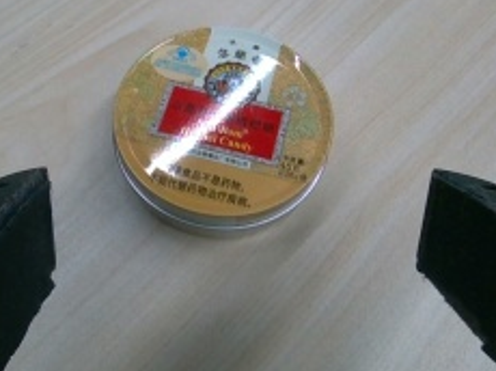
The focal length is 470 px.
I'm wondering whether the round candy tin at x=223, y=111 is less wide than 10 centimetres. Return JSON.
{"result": true}
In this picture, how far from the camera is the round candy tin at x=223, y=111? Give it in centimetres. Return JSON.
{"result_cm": 14.9}
